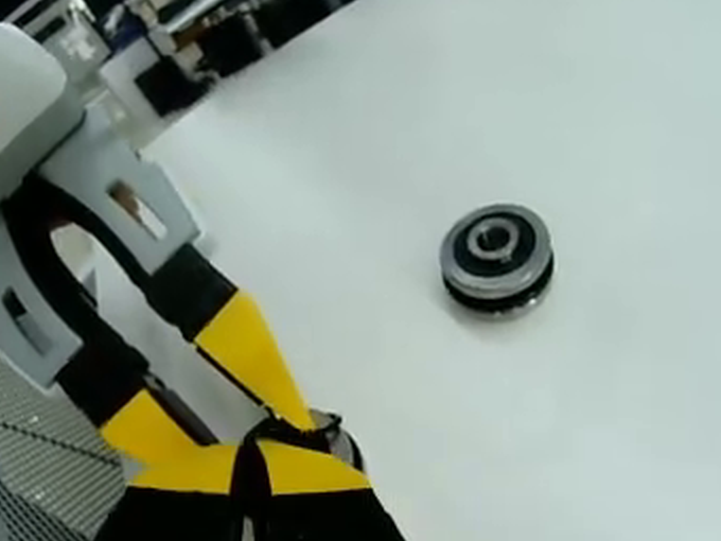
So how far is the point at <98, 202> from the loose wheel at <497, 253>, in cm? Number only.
13.4
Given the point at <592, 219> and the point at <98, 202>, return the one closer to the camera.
point at <98, 202>
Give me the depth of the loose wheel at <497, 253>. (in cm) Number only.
15.3
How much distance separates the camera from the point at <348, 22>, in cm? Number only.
49.9
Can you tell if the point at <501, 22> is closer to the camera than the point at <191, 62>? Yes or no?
Yes.
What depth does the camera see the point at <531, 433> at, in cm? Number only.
12.7
